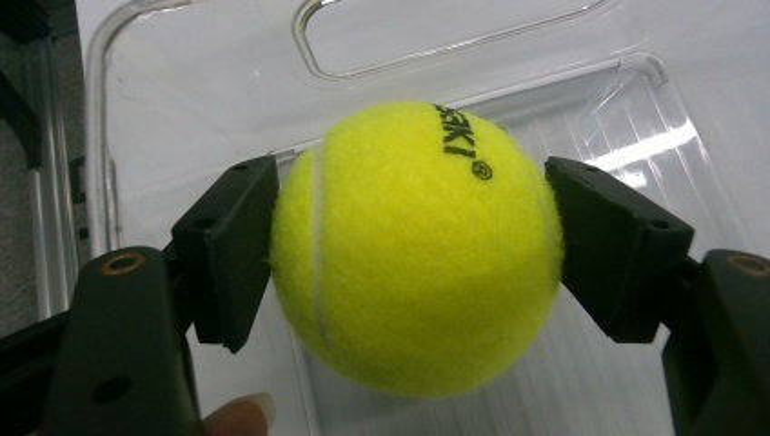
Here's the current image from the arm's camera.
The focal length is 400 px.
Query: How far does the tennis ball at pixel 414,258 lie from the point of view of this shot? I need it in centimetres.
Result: The camera is 8 centimetres from the tennis ball at pixel 414,258.
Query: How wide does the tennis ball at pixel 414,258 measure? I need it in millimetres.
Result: My estimate is 67 millimetres.
